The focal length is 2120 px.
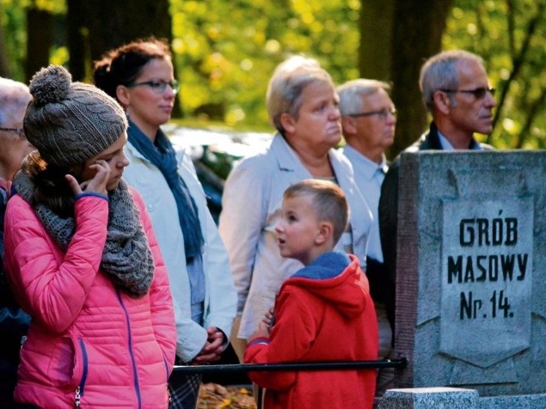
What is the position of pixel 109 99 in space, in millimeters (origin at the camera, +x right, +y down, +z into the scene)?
(-606, -391, 7871)

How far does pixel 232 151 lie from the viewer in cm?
1591

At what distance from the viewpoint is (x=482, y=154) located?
10219mm

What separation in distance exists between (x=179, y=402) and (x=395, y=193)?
1.95m

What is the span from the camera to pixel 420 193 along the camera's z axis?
387 inches

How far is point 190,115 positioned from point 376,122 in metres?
31.8

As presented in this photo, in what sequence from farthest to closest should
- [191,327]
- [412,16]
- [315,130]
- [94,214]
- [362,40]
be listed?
[362,40], [412,16], [315,130], [191,327], [94,214]

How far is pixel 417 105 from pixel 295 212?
36.4ft

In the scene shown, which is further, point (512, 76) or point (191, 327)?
point (512, 76)

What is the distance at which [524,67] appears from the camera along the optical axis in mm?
29036

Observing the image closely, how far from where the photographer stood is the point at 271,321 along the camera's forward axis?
939 centimetres

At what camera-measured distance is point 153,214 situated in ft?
31.2

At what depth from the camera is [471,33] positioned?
31182 mm

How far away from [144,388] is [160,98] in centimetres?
258

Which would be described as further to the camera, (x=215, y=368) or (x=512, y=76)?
(x=512, y=76)

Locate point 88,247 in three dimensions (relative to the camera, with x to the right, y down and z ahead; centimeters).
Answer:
(-64, 15, 739)

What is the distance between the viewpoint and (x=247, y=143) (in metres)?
16.4

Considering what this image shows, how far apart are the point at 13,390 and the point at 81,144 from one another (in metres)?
1.17

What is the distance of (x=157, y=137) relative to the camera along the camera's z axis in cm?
1001

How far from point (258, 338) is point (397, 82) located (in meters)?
11.5

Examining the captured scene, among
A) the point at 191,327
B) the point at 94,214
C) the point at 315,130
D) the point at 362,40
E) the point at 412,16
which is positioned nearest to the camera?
the point at 94,214

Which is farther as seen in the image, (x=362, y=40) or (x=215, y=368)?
(x=362, y=40)

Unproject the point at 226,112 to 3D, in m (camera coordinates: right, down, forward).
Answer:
(-1.03, -2.04, 47.14)
